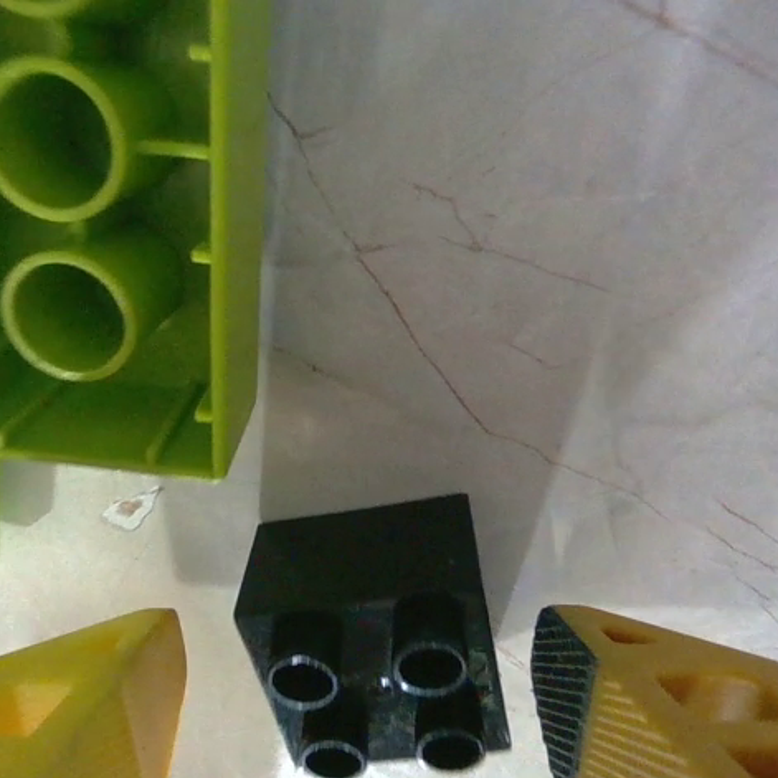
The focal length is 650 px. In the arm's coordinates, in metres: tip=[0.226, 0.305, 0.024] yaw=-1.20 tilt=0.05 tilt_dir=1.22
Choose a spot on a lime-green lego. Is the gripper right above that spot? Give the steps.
Lime-green lego: pixel (65, 149)
Where the gripper would land: (359, 643)
Gap right in the image ≈ -0.029 m
Gap up in the image ≈ 0.066 m
Image right, in the arm's axes = (cos(yaw), sin(yaw)) = (cos(-1.20), sin(-1.20)) = (0.362, -0.932)
Image up, in the arm's axes = (-sin(yaw), cos(yaw)) = (0.932, 0.362)
Move = gap right × image right + gap up × image up = -0.029 × (0.362, -0.932) + 0.066 × (0.932, 0.362) = (0.051, 0.051) m
Goal = tip + move = (0.226, 0.305) + (0.051, 0.051) = (0.277, 0.356) m
Length of the move = √(0.051² + 0.051²) = 0.072 m
Lined up (within 0.02 m)? 0.072 ≥ 0.02, so no
